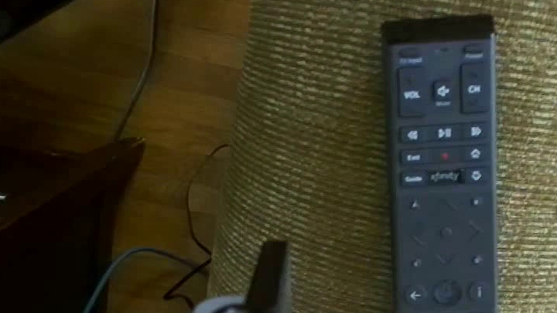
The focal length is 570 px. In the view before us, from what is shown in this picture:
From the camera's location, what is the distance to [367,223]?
262 mm

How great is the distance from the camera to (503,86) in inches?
9.40

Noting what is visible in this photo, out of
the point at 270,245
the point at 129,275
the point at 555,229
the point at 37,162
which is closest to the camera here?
the point at 270,245

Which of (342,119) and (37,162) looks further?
(37,162)

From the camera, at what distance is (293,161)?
27.9cm

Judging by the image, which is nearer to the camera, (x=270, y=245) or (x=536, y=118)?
(x=270, y=245)

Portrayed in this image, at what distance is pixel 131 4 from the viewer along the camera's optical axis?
3.239ft

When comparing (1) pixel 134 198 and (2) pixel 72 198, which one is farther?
(1) pixel 134 198

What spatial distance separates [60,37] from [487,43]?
35.92 inches

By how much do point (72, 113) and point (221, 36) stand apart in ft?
0.963

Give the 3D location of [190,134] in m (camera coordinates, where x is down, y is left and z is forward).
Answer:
(-0.037, 0.152, 1.025)

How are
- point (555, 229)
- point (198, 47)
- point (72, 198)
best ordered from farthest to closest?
point (198, 47)
point (72, 198)
point (555, 229)

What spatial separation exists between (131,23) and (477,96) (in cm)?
85.6

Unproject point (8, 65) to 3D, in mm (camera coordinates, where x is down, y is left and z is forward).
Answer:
(-151, 452, 1021)

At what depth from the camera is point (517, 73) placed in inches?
9.35

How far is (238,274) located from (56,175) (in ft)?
1.701

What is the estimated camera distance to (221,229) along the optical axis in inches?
13.14

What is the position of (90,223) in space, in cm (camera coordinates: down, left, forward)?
(9.8, 26.6, 83.7)

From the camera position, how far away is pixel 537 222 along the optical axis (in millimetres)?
254

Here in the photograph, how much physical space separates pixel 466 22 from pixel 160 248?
36.34 inches

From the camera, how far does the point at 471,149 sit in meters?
0.227

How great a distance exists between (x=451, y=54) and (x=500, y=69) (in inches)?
1.18

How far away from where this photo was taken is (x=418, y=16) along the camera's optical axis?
0.241 metres
